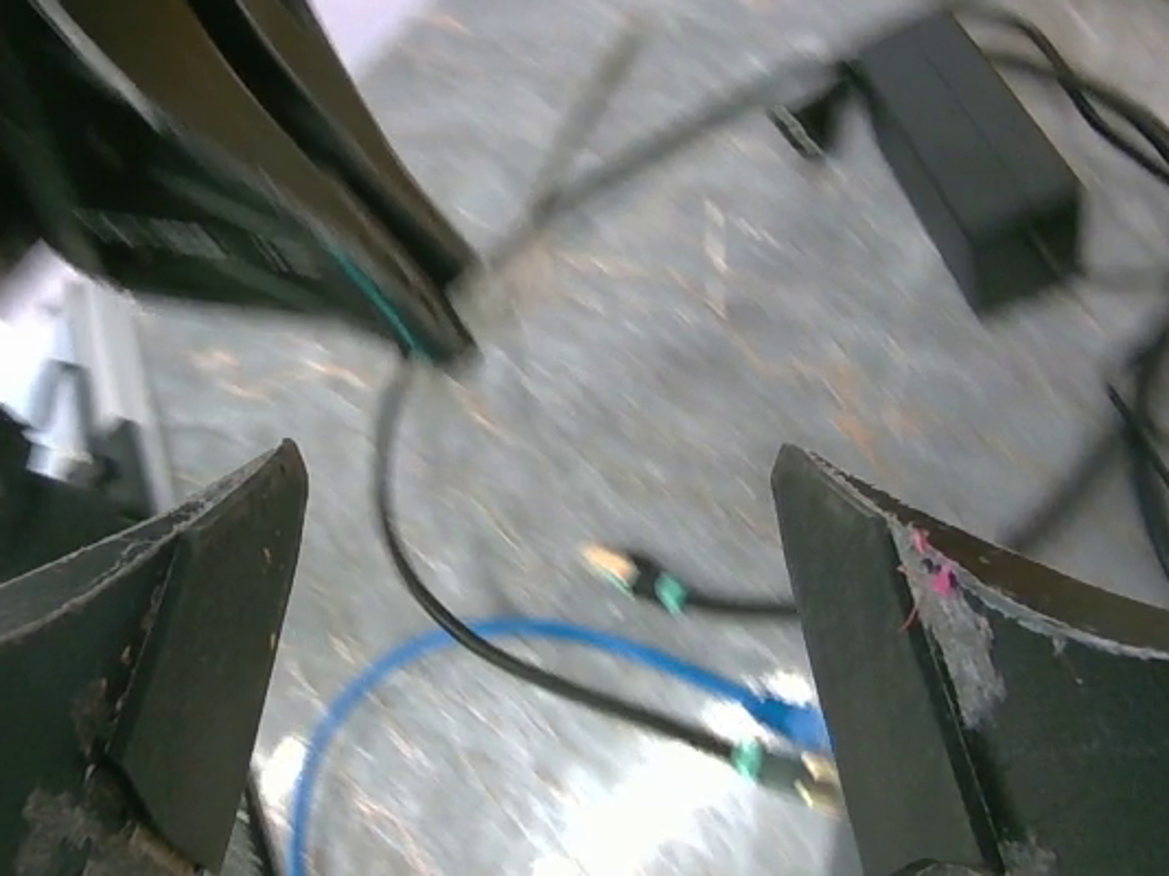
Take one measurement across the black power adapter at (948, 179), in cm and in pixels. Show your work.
True span: about 10.8 cm
Opposite edges: (855, 57), (1034, 292)
Span in the image = sqrt((1034 - 855)^2 + (292 - 57)^2) = 295 px
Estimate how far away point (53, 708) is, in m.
0.07
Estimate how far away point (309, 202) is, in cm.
15.5
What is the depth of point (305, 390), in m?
0.50
